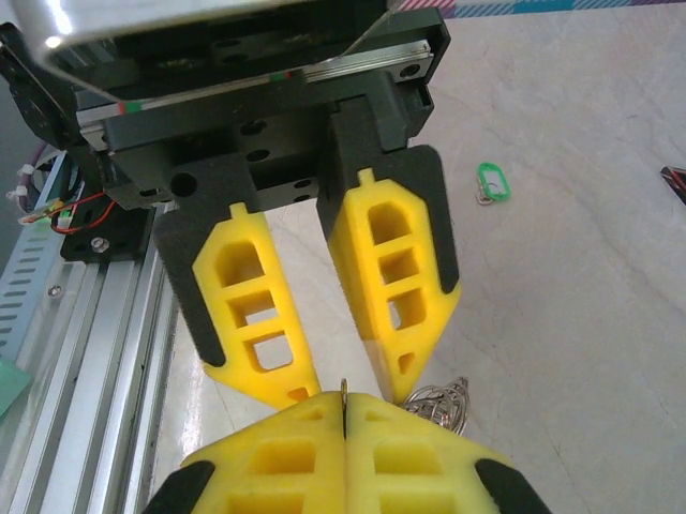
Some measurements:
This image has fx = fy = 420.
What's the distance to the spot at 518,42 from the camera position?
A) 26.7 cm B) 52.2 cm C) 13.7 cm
B) 52.2 cm
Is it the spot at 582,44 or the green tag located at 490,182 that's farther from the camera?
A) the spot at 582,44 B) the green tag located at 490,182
A) the spot at 582,44
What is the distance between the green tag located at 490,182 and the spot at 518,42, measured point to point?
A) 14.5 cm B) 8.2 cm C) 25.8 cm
C) 25.8 cm
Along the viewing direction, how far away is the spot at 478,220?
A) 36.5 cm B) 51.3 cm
A) 36.5 cm
